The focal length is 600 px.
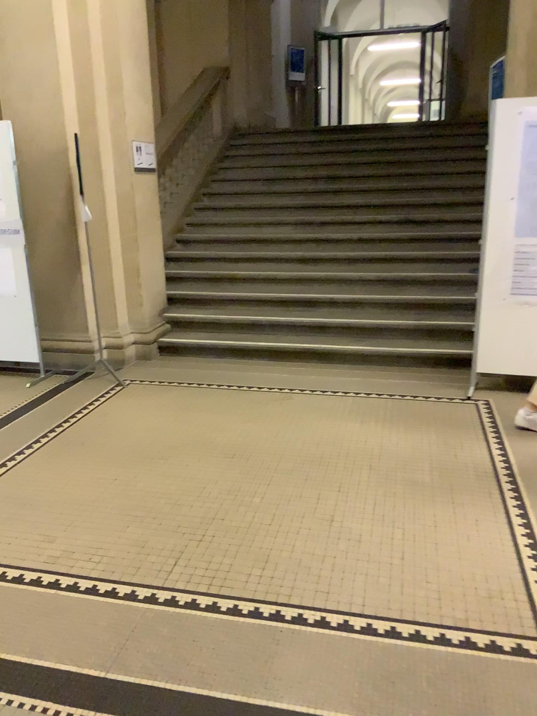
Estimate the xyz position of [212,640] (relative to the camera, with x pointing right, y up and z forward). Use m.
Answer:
(-0.18, -0.96, 1.98)

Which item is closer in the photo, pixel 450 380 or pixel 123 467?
pixel 123 467

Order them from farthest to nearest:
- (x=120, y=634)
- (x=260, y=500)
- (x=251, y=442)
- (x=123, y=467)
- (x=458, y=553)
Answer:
(x=251, y=442), (x=123, y=467), (x=260, y=500), (x=458, y=553), (x=120, y=634)

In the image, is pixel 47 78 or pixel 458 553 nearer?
pixel 458 553

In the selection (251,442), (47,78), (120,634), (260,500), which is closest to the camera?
(120,634)

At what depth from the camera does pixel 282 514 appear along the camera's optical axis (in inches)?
107

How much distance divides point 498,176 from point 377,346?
5.42 feet

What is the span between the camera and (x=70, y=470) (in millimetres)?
3199

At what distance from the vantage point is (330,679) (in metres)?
1.81

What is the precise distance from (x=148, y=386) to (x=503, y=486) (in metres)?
2.63

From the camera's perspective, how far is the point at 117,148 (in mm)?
4918

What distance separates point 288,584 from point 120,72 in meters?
4.30

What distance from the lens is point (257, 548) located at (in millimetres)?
2471

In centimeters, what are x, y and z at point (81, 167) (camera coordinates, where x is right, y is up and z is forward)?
(-147, 144, 472)

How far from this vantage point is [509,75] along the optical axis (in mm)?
4203

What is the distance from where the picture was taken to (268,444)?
3473 mm

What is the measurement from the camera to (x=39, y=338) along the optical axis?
4895mm

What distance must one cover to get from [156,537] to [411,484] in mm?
1269

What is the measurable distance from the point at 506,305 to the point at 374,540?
7.33 feet

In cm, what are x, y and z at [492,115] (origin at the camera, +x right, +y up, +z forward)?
(147, 154, 390)

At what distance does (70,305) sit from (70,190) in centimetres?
92

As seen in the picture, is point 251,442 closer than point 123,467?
No

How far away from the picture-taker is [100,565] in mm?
2383
